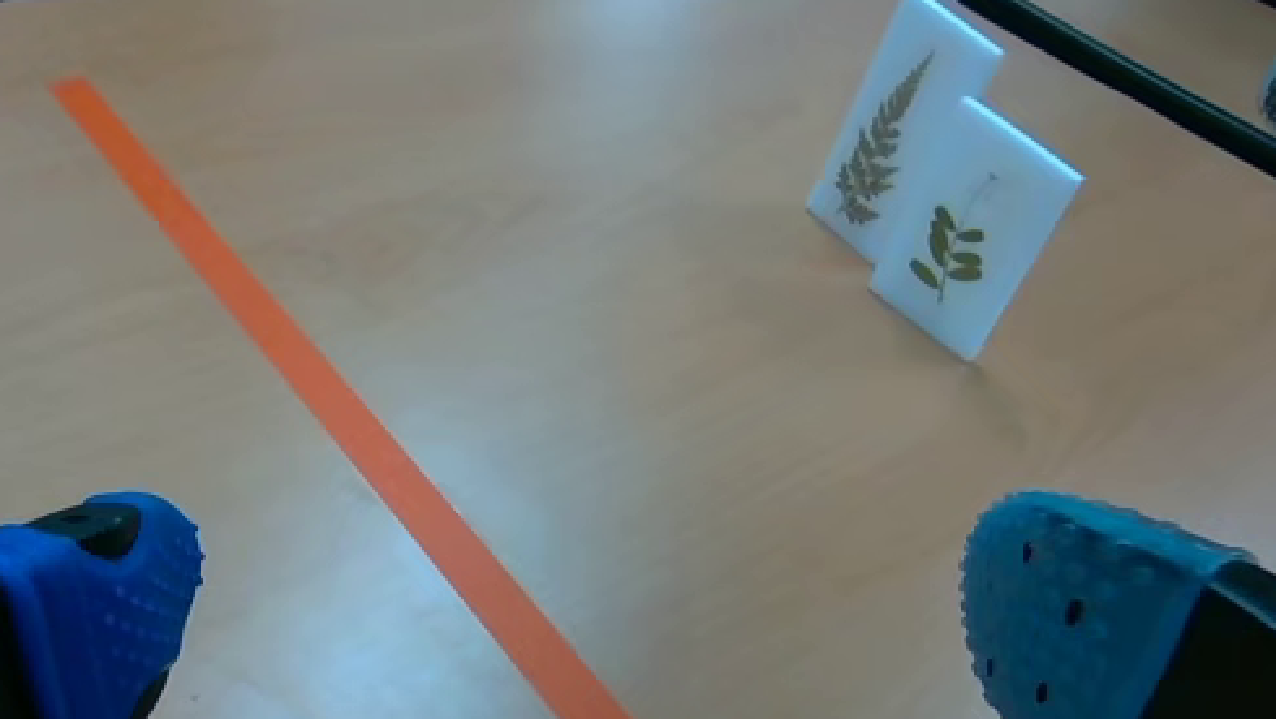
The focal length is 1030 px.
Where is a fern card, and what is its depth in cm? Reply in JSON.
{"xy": [936, 61], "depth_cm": 41.7}
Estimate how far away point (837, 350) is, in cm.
43.8
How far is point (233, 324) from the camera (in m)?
0.404
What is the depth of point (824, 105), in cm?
56.4
